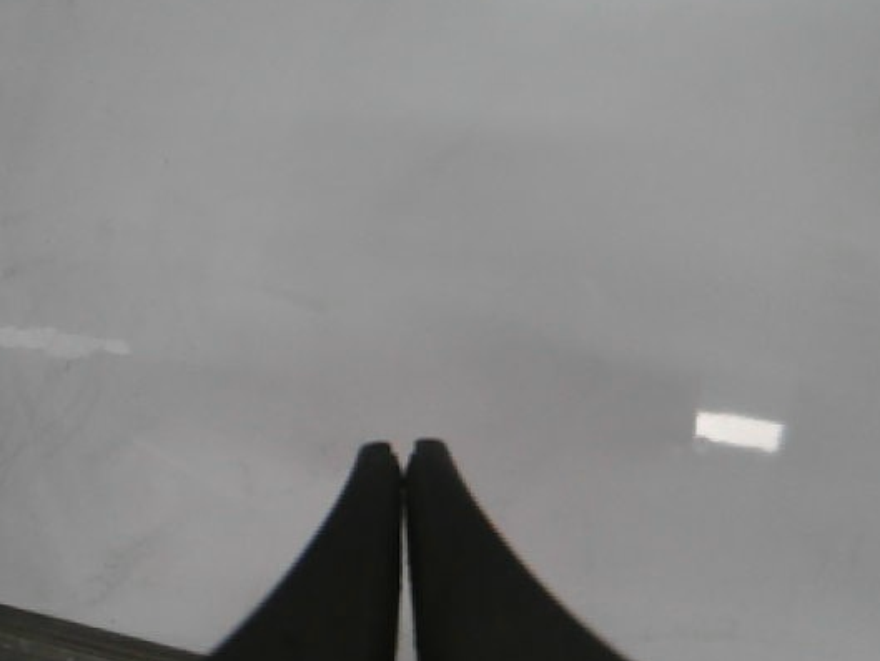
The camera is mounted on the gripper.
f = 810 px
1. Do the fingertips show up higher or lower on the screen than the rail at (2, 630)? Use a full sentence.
In the photo, the fingertips appear higher than the rail at (2, 630).
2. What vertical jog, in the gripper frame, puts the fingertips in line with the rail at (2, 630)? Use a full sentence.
In the end effector's frame, the vertical correction needed to align with the rail at (2, 630) is 0.14 meters down.
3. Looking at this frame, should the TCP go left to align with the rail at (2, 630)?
Yes
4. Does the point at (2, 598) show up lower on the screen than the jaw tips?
Yes.
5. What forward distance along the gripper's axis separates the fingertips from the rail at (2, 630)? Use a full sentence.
In the gripper's forward direction, the gap from the tips to the rail at (2, 630) measures 0.13 meters.
